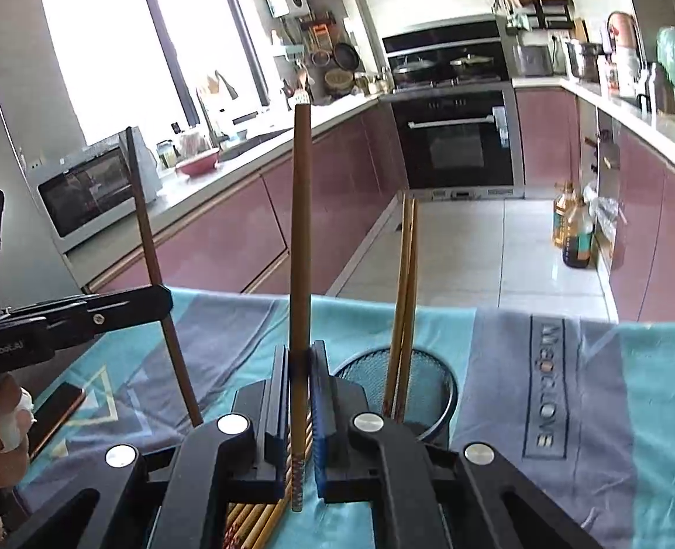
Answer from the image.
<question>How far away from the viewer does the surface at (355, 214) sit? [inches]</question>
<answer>75.3 in.</answer>
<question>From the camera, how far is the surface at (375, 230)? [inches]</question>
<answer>85.6 in.</answer>
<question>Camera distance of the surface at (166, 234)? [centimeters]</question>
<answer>85.6 cm.</answer>
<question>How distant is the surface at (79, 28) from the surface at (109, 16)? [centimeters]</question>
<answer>19.2 cm.</answer>
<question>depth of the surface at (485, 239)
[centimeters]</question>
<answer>187.0 cm.</answer>
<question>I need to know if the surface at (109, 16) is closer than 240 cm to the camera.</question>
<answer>Yep.</answer>
